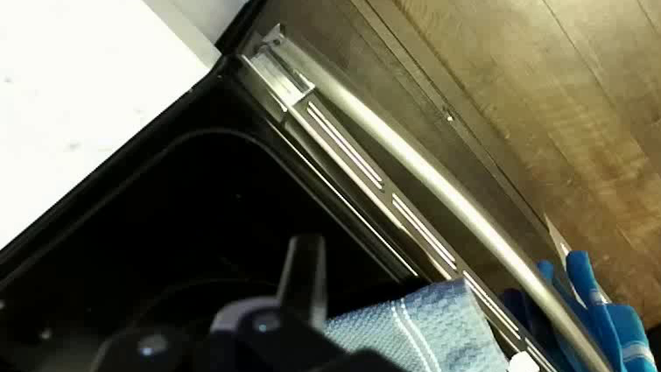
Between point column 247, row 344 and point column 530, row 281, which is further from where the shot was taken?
point column 530, row 281
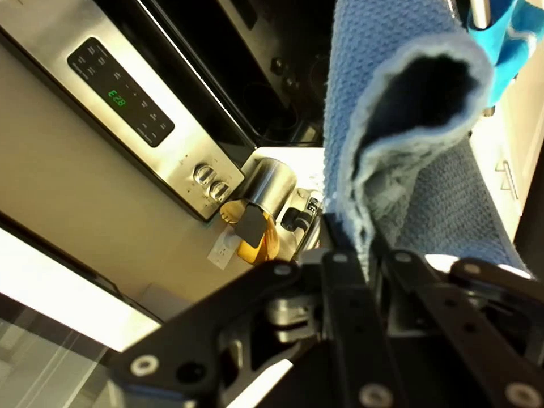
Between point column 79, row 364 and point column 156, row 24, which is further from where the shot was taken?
point column 156, row 24
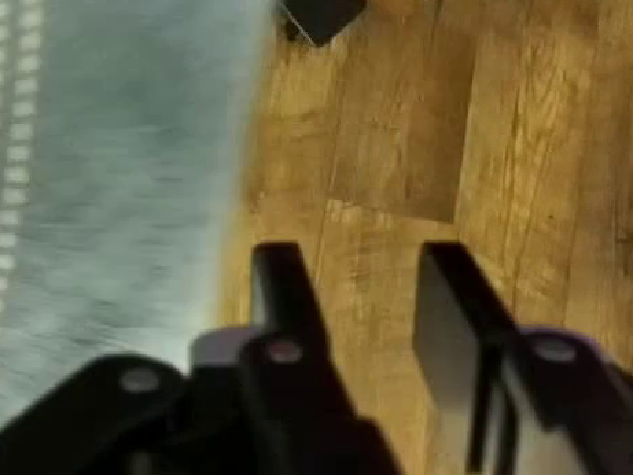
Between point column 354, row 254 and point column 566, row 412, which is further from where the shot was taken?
point column 354, row 254
